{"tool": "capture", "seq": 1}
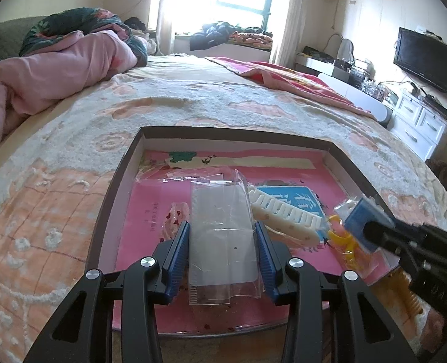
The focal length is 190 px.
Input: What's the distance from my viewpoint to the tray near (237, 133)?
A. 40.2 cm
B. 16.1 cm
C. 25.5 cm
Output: C
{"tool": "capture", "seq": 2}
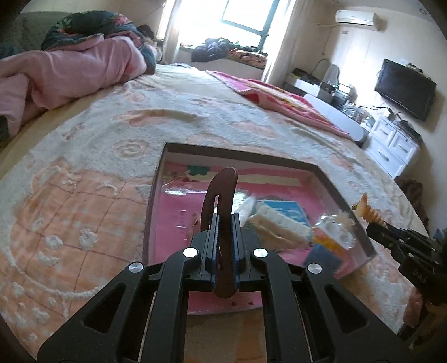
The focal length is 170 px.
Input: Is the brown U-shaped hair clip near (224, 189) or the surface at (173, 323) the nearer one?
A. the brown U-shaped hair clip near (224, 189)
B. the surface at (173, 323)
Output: B
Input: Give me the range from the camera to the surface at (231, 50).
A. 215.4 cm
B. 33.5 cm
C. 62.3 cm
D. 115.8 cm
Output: A
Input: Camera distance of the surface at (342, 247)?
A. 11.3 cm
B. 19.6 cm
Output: B
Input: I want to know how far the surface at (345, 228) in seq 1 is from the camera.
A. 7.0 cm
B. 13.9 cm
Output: B
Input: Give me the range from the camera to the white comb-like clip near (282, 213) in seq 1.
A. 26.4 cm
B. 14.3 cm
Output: B
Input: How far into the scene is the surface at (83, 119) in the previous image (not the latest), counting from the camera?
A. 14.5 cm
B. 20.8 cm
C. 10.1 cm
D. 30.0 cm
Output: D
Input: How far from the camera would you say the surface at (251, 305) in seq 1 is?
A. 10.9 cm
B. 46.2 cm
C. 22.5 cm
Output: A
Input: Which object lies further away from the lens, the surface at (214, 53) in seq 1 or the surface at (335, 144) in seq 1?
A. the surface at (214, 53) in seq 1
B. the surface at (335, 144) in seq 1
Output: A
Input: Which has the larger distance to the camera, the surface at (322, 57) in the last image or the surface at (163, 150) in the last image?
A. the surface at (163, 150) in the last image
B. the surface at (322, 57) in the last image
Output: B
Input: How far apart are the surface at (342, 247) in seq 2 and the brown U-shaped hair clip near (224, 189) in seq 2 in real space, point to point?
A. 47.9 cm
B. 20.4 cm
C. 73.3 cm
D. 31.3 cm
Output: B
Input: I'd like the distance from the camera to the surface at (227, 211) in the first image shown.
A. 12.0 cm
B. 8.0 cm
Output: A
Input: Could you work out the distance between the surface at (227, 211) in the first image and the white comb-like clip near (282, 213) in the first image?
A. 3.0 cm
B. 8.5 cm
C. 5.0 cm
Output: C
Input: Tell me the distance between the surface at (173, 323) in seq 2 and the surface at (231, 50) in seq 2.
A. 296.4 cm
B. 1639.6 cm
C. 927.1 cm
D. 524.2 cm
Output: A
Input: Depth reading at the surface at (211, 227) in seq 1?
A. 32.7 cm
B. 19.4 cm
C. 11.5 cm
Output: C
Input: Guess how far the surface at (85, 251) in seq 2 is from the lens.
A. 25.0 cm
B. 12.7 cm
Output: B
